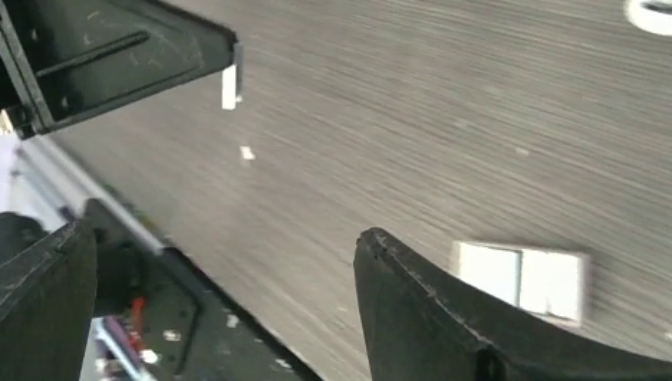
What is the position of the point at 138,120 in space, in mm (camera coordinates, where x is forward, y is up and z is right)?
(532, 63, -176)

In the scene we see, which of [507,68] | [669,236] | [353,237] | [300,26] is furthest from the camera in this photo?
[300,26]

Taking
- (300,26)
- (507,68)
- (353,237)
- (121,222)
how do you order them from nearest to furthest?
(507,68)
(353,237)
(300,26)
(121,222)

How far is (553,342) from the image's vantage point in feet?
0.27

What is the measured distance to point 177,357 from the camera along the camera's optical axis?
1.568 feet

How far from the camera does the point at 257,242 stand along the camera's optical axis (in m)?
0.43

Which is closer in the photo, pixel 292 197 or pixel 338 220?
pixel 338 220

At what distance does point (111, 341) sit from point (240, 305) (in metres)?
0.18

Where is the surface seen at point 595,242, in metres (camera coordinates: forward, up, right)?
(0.284, -0.022, 0.108)

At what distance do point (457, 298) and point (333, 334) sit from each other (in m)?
0.29

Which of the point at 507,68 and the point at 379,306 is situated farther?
the point at 507,68

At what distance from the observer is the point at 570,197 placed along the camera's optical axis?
0.952ft

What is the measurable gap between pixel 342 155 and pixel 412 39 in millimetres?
79

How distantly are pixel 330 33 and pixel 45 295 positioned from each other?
30.4cm

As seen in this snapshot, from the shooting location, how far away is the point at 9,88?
238mm

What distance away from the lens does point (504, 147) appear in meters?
0.31

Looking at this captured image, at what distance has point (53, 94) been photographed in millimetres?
238

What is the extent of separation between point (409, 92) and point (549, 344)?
0.888ft

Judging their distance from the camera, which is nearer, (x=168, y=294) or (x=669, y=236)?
(x=669, y=236)

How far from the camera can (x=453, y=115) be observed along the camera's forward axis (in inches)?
12.89

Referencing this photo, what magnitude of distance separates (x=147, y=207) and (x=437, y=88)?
294mm

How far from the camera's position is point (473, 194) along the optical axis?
32.1cm

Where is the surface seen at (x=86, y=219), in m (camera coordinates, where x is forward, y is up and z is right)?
(0.576, -0.028, -0.241)
